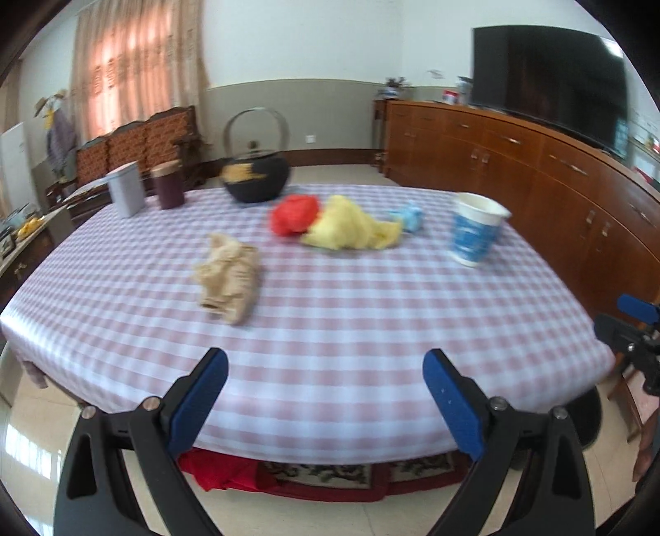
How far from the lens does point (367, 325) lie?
22.8 centimetres

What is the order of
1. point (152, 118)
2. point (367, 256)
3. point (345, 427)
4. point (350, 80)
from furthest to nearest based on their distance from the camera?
point (350, 80) → point (152, 118) → point (367, 256) → point (345, 427)

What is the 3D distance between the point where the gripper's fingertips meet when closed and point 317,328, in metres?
0.097

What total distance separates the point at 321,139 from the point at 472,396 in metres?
2.762

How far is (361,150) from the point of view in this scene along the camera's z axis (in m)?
2.503

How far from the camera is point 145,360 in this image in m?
0.186

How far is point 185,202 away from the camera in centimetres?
51.2

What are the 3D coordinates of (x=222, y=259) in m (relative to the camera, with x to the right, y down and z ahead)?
(-0.105, -0.022, 0.248)

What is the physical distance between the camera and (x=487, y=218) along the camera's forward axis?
249mm

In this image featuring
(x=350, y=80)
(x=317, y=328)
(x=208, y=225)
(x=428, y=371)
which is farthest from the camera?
(x=350, y=80)

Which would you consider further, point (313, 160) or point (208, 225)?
point (313, 160)

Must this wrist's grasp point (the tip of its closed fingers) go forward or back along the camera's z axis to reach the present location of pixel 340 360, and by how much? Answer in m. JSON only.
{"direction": "forward", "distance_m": 0.068}

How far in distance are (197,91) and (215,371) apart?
2.717 m

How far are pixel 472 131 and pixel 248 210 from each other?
135.5 cm

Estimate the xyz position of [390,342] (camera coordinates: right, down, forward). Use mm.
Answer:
(60, 54, 211)

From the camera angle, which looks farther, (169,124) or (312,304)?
(169,124)

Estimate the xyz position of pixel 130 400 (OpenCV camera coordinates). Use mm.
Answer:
(-173, 108, 159)

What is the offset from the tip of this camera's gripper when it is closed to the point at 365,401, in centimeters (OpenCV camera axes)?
(3.2, 5.3, 3.8)

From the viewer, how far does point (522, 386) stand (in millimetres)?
158

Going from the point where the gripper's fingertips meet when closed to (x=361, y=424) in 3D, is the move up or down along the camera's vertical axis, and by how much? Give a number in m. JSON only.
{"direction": "down", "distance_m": 0.068}

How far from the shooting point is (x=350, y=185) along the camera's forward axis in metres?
0.549

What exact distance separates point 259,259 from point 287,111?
8.068ft

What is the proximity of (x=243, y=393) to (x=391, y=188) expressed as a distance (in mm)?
529

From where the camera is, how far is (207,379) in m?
0.087

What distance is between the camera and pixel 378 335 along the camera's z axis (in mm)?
218

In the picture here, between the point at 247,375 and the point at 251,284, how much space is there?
97 millimetres

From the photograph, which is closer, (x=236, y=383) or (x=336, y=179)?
(x=236, y=383)
